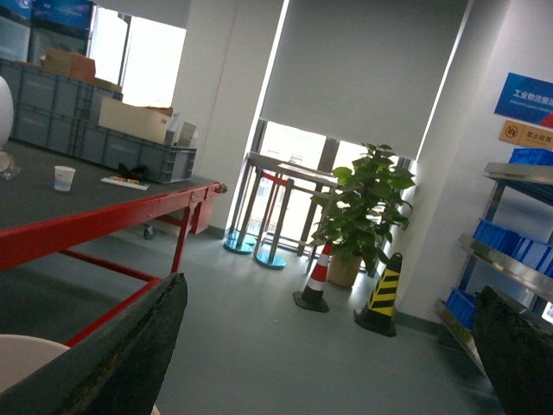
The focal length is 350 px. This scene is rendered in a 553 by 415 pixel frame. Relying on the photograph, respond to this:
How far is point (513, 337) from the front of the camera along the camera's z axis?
0.083 metres

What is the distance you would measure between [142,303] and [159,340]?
0.40 inches

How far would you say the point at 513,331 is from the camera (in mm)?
83

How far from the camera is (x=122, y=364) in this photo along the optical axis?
0.070 m

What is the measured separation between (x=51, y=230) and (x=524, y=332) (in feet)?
3.990

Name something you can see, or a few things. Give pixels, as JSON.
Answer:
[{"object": "plant", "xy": [363, 207]}, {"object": "shelf", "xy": [517, 269]}, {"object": "red-framed table", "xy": [104, 216]}]

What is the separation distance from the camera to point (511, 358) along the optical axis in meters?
0.083

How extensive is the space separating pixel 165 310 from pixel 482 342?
0.089 meters

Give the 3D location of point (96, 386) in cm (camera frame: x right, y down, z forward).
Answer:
(-3.5, 3.1, 6.4)

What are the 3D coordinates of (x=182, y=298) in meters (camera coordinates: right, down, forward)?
(-0.034, 0.028, 0.116)

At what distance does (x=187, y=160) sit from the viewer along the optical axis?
7.546 ft

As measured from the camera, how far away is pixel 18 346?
29.2 centimetres

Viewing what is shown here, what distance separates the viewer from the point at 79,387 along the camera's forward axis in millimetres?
62

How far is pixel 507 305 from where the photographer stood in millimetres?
88
